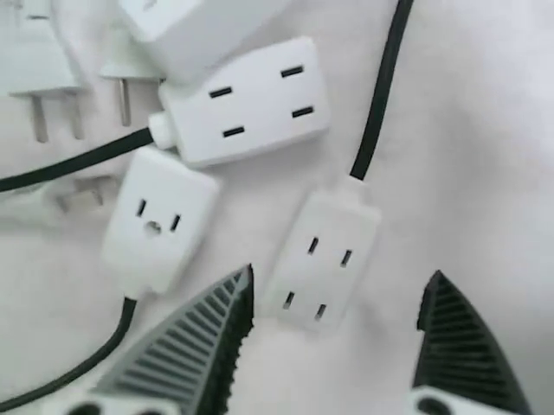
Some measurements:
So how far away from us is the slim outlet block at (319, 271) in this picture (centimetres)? It's about 16 centimetres away.
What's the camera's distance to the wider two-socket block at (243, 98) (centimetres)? I'd say 13 centimetres.
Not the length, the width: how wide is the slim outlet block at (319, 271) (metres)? The slim outlet block at (319, 271): about 0.03 metres.
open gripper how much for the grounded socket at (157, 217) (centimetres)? Roughly 3 centimetres.
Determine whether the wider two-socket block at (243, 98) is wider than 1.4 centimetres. yes
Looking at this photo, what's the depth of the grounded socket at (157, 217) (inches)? Roughly 6 inches.
